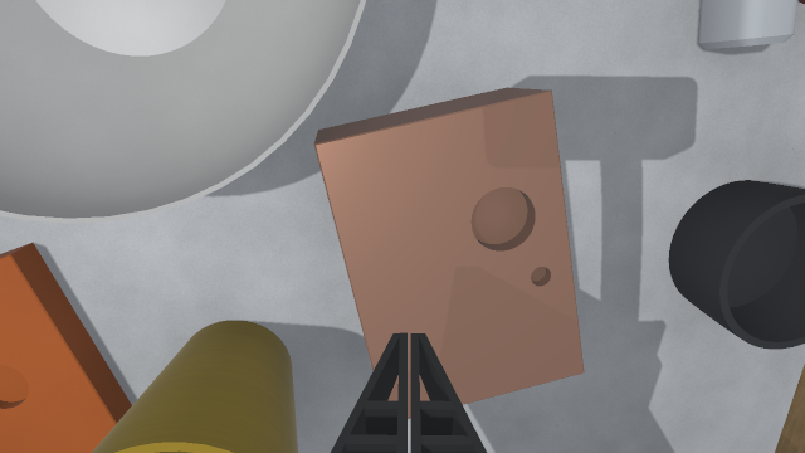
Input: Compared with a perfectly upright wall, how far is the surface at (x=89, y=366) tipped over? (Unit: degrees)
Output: 1
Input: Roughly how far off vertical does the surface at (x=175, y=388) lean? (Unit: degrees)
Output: 7
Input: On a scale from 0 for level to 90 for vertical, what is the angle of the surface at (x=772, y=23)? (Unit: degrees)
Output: 0
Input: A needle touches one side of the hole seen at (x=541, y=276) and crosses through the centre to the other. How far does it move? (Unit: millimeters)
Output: 8
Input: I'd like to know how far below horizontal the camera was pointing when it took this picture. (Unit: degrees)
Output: 72
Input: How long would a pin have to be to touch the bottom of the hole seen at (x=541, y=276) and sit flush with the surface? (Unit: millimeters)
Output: 5
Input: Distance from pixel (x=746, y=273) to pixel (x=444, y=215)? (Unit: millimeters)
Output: 175
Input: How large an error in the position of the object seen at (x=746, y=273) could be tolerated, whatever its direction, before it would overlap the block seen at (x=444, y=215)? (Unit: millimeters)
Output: 67
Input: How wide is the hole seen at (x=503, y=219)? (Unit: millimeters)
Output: 24
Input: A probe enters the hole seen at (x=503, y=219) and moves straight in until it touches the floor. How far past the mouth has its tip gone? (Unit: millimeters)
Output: 8
